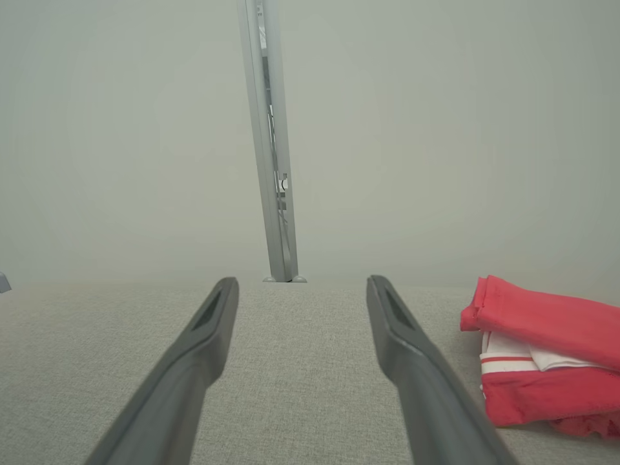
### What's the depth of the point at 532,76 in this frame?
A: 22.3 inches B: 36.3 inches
A

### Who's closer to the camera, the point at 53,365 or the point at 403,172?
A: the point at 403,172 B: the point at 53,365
B

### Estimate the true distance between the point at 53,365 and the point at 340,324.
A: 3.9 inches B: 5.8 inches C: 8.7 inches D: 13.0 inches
D

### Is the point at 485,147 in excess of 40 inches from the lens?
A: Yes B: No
B

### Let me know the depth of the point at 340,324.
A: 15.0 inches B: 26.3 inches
A

